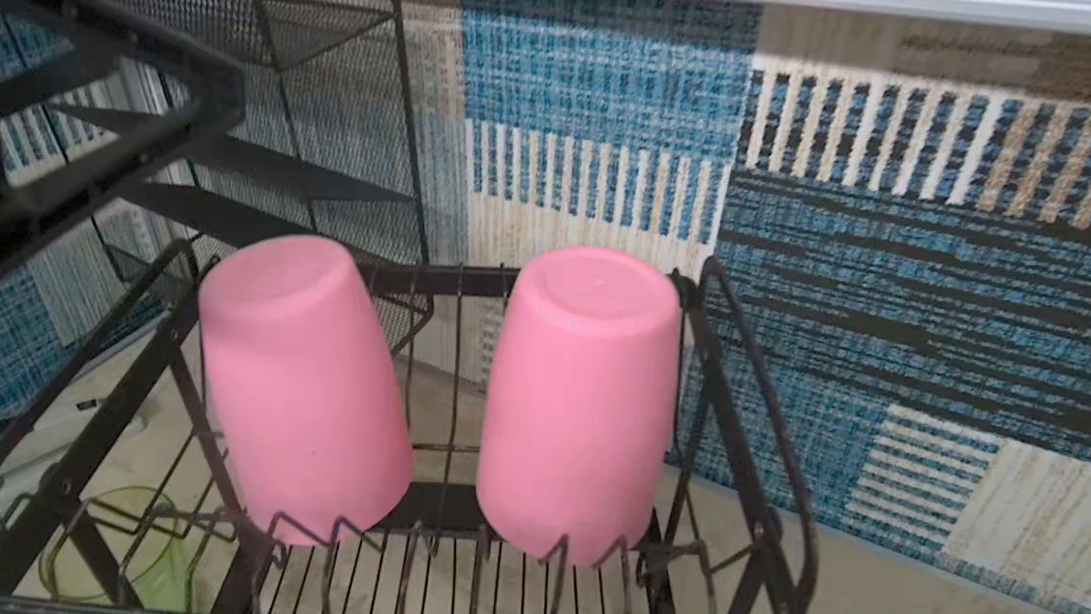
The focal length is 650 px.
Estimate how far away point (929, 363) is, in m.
0.450
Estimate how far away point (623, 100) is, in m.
0.468
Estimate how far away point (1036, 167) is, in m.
0.368
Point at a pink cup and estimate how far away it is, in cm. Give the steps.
Position in the image: (583, 373)
Opposite edges: (554, 547), (607, 249)
Apparent span = sqrt((607 - 554)^2 + (547 - 249)^2) = 303 px
Real span: about 11.4 cm
Depth = focal length * real span / apparent span = 650 * 11.4 / 303 = 24.5 cm
